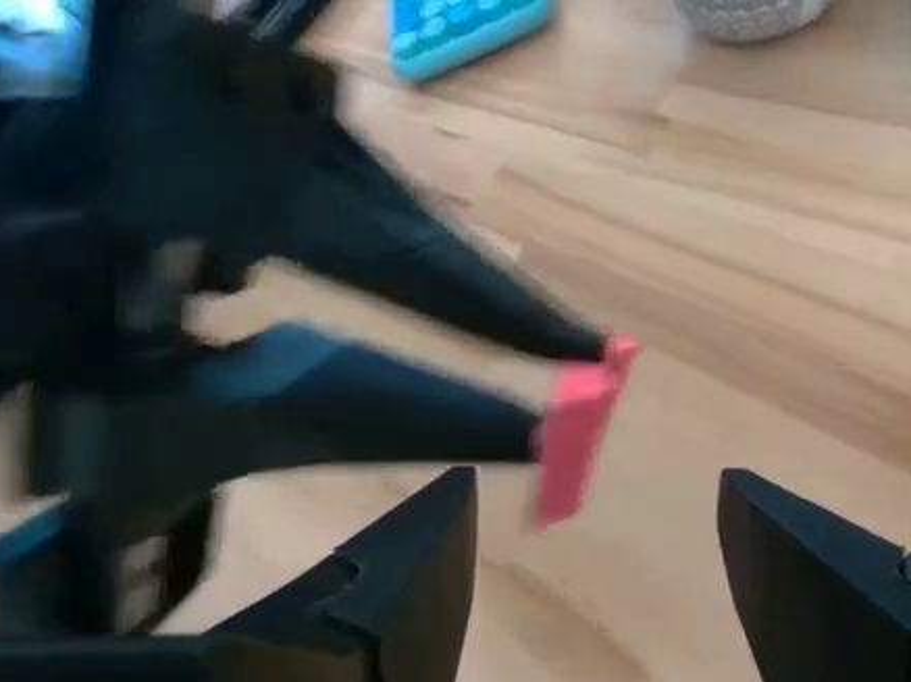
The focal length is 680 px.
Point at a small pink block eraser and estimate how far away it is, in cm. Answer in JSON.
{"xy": [585, 394], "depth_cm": 10.7}
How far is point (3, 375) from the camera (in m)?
0.11
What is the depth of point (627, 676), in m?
0.24
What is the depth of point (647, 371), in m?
0.29
